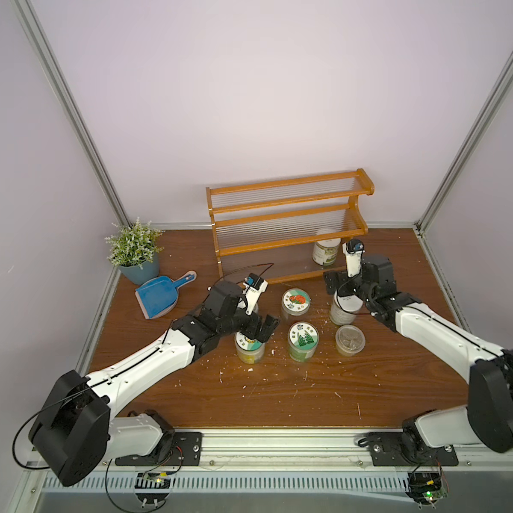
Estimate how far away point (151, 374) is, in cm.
50.3
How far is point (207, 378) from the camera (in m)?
0.861
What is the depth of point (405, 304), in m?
0.626
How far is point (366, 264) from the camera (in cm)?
68.3
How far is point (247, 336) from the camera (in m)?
0.739
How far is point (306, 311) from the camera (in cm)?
90.2
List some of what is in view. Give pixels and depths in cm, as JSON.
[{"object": "sunflower lid jar", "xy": [249, 351], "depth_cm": 82.7}, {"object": "green leaf lid jar", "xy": [303, 337], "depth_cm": 84.5}, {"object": "strawberry lid jar", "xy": [295, 302], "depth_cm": 91.6}, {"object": "blue dustpan", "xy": [156, 296], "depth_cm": 102.8}, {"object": "potted green plant", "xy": [134, 248], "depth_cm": 97.2}]
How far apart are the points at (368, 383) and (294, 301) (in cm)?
29.7
